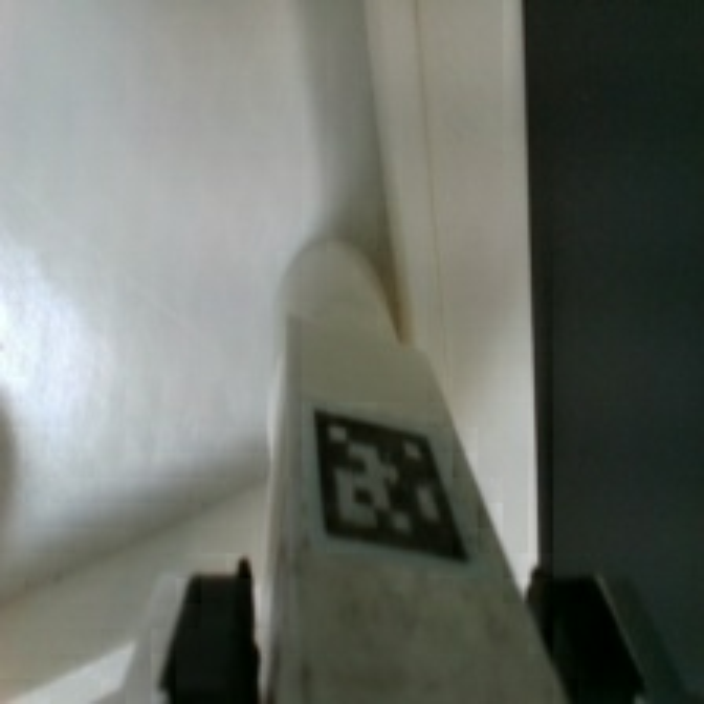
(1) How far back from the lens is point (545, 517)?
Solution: roughly 0.162 m
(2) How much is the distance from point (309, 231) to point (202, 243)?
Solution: roughly 0.027 m
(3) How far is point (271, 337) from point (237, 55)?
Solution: roughly 0.041 m
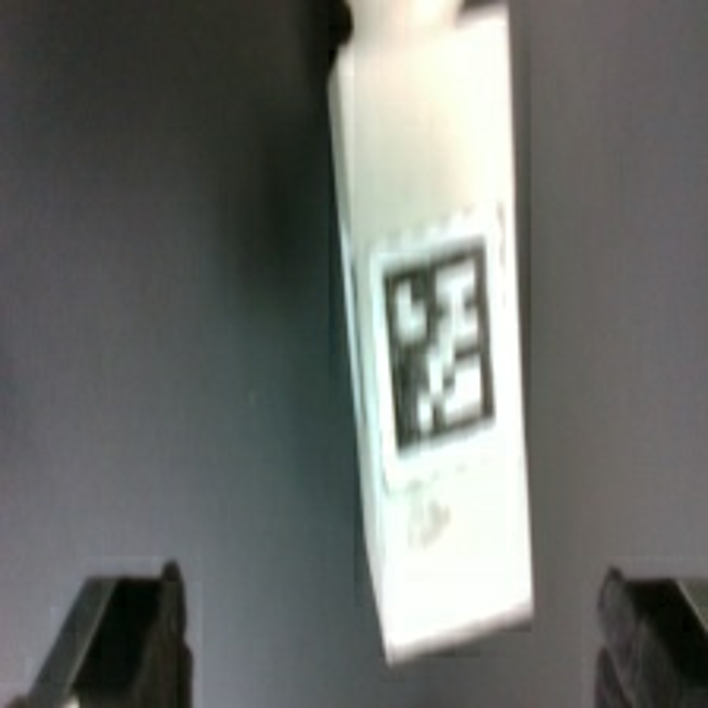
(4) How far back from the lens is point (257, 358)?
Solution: roughly 0.119 m
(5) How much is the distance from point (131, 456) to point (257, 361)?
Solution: roughly 0.032 m
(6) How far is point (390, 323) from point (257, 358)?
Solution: roughly 0.041 m
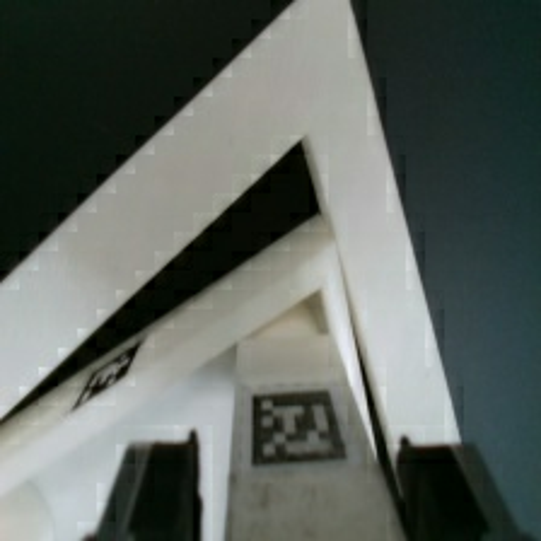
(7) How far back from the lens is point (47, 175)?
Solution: roughly 0.136 m
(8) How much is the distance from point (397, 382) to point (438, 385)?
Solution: roughly 0.013 m
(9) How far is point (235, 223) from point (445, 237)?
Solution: roughly 0.080 m
